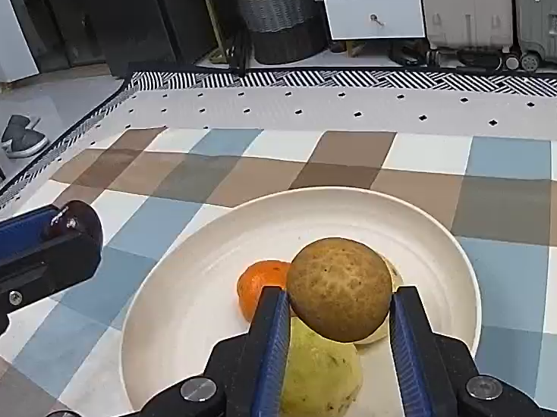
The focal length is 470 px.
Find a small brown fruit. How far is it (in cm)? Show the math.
Pixel: (338, 284)
Opposite edges: (330, 339), (347, 239)
Span in the image = sqrt((347 - 330)^2 + (339 - 239)^2) = 101 px
True span: about 3.0 cm
Distance = focal length * true span / span in the image = 470 * 3.0 / 101 = 14.0 cm
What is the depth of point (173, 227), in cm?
38.7
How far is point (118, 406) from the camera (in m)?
0.251
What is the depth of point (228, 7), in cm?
236.9
